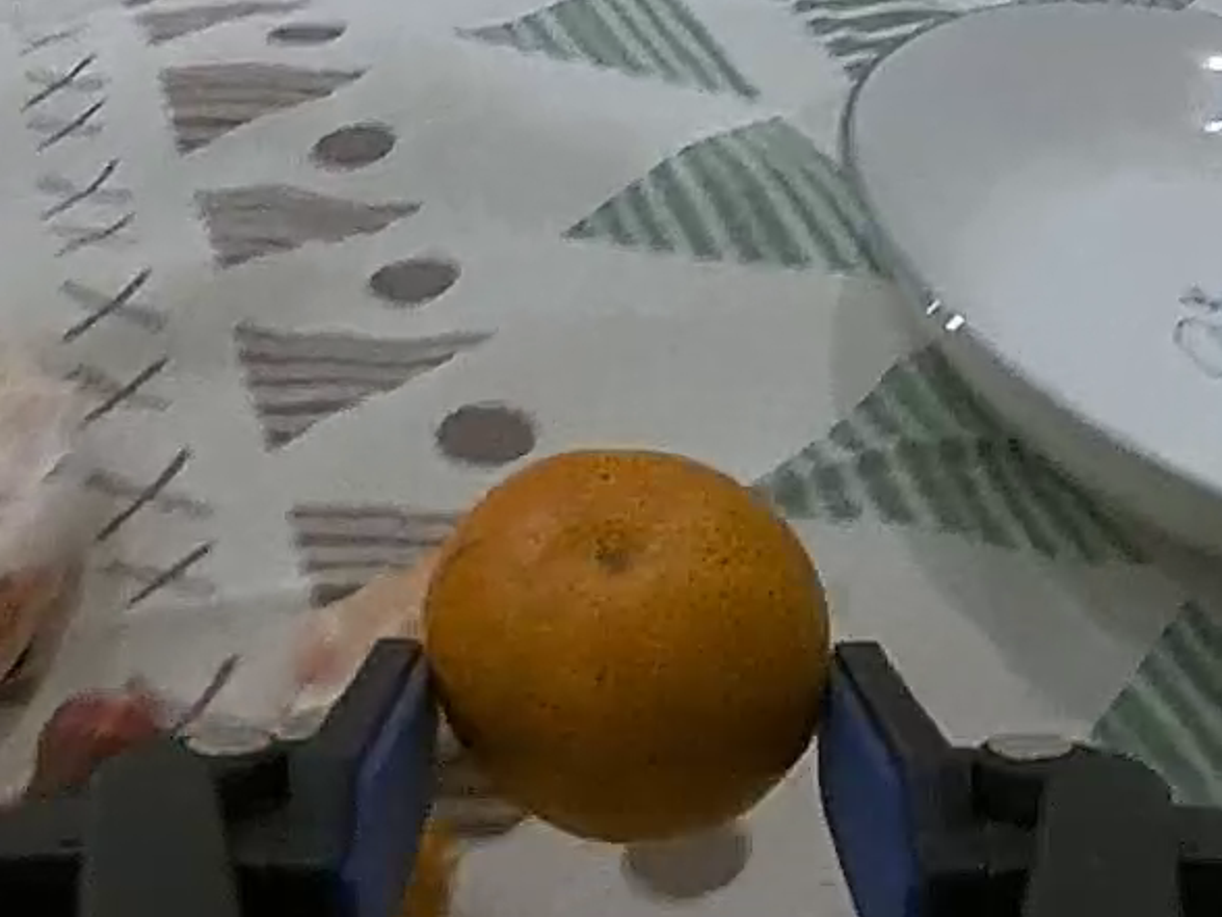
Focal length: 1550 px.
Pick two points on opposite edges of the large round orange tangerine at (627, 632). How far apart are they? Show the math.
Physical size ≈ 3.9 cm
Opposite edges: (576, 451), (684, 831)
Size in pixels = sqrt((684 - 576)^2 + (831 - 451)^2) = 395 px
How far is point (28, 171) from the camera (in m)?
0.324
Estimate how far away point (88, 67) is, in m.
0.357
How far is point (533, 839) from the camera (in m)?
0.210
